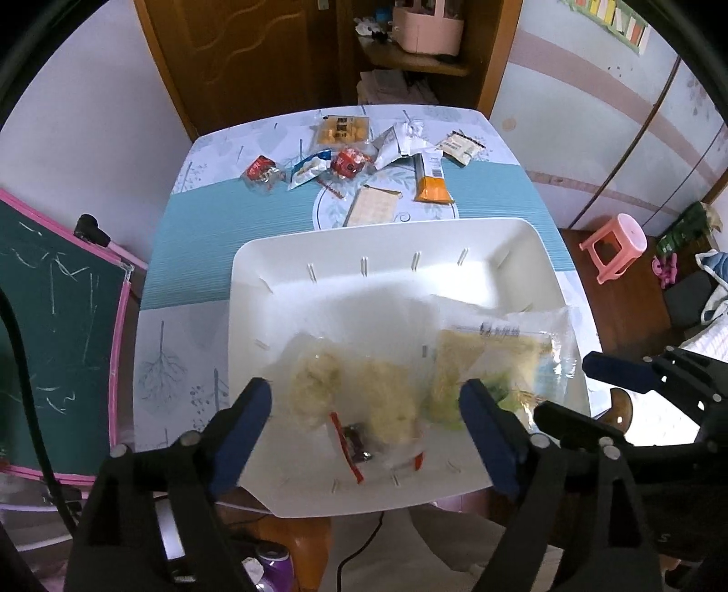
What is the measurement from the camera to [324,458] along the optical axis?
258mm

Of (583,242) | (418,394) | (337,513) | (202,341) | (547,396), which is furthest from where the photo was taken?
(583,242)

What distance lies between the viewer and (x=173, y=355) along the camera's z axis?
0.300 metres

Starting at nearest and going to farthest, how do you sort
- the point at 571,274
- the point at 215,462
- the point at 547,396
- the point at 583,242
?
the point at 215,462 → the point at 547,396 → the point at 571,274 → the point at 583,242

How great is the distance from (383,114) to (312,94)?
3.058 ft

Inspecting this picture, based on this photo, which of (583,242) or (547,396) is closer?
(547,396)

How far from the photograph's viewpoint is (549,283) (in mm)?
244

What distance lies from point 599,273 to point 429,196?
4.418ft

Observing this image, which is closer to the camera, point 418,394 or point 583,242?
point 418,394

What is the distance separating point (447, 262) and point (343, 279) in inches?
5.01

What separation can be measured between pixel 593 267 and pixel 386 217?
145.1cm

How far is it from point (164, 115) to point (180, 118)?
0.154 metres

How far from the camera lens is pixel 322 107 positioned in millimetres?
1148

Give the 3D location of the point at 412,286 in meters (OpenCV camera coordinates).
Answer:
(0.060, -0.026, 0.327)

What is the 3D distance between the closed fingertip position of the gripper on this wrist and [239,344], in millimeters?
148

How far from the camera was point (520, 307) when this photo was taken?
297 millimetres

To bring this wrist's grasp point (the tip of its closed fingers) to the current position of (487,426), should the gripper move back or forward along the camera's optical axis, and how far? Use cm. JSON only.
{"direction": "back", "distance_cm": 4.6}

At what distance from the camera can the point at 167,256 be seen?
35.4 centimetres

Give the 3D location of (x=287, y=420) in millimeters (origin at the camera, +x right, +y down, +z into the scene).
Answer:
(-79, 118, 273)

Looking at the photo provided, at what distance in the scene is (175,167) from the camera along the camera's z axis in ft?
3.473

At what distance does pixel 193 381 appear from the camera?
289mm

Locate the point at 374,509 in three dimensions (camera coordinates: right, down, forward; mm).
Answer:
(9, 146, 167)

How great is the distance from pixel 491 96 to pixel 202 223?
786 millimetres

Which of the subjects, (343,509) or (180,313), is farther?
(180,313)

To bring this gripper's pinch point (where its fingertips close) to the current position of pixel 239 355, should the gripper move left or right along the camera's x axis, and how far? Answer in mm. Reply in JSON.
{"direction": "left", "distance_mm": 108}

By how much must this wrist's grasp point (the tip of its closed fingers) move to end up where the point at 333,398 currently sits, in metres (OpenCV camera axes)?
(-0.027, 0.052, 0.131)

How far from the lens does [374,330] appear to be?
1.011 feet
